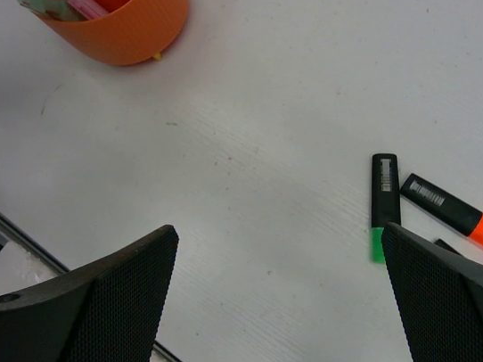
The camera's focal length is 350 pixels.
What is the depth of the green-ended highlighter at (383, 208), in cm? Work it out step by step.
Physical size ≈ 2.6 cm
Endpoints: (371, 208), (399, 208)
Apparent size = 399 − 371 = 28 px
Distance from the camera = focal length × physical size ÷ apparent size = 350 × 2.6 ÷ 28 = 32.5 cm
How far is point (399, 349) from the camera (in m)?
0.313
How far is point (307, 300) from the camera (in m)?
0.329
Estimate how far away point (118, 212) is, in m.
0.365
